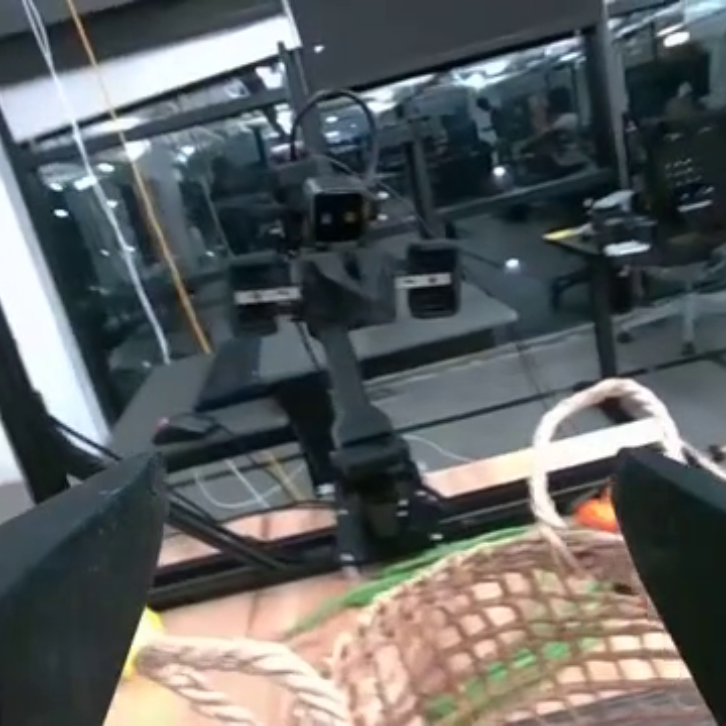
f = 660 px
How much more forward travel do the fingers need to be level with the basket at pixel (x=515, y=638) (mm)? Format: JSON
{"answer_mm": 264}

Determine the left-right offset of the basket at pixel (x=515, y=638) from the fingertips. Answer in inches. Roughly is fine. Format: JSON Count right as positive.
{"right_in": 4}

